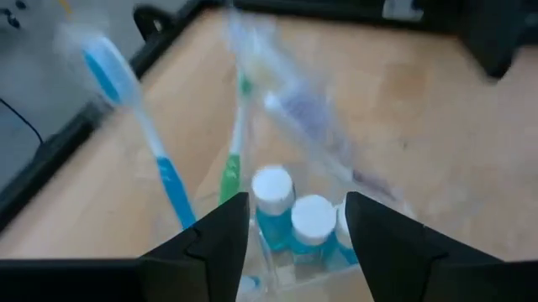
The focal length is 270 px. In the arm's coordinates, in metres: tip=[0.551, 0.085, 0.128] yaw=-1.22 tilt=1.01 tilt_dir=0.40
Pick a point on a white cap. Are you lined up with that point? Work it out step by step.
White cap: pixel (313, 210)
Going straight down, the gripper lands at: (297, 237)
Error right in the picture ~ 0.010 m
Error up in the picture ~ 0.013 m
Picture right, in the arm's axes = (cos(yaw), sin(yaw)) = (cos(-1.22), sin(-1.22)) = (0.344, -0.939)
Picture up, in the arm's axes = (-sin(yaw), cos(yaw)) = (0.939, 0.344)
Move = error right * picture right + error up * picture up = 0.010 * (0.344, -0.939) + 0.013 * (0.939, 0.344) = (0.016, -0.005) m
Goal = tip + move = (0.551, 0.085) + (0.016, -0.005) = (0.567, 0.080) m
Length of the move = sqrt(0.016**2 + (-0.005)**2) = 0.017 m
Lined up (within 0.02 m)? 0.017 < 0.02, so yes
